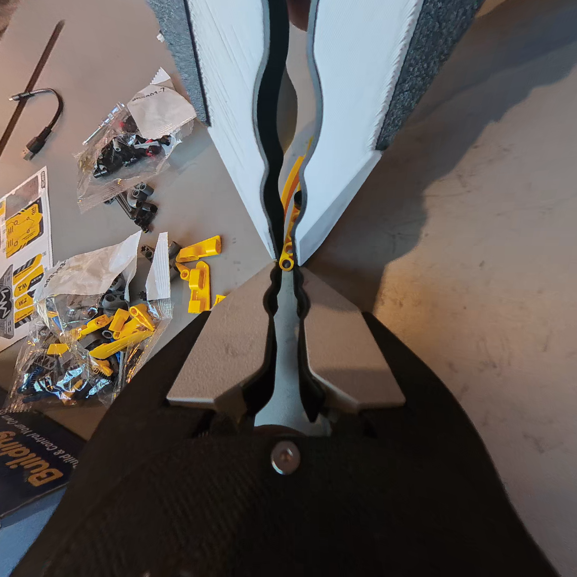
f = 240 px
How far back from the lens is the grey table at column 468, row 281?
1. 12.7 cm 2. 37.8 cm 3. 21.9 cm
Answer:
1
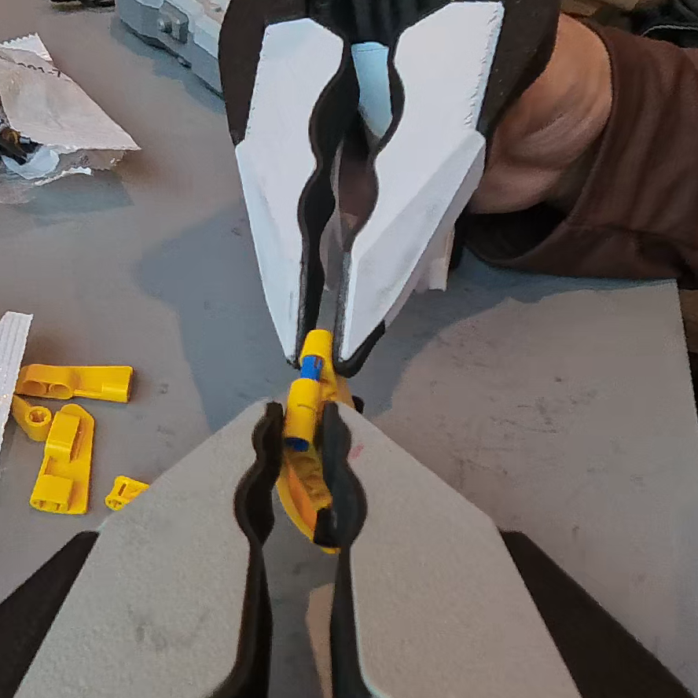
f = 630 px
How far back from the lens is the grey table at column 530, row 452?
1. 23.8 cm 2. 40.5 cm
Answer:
1
